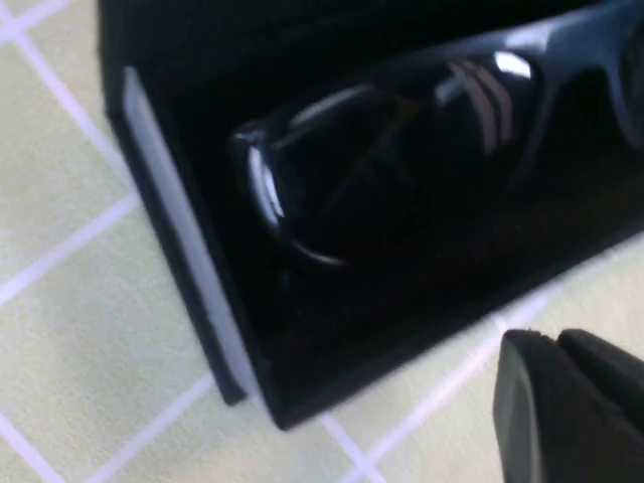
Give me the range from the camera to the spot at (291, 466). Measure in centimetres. 14.2 cm
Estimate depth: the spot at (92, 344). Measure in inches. 5.2 in
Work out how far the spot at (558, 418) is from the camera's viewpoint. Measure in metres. 0.079 m
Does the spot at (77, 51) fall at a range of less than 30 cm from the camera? yes
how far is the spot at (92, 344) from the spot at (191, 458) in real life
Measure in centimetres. 3.3 cm
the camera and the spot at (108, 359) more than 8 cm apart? yes
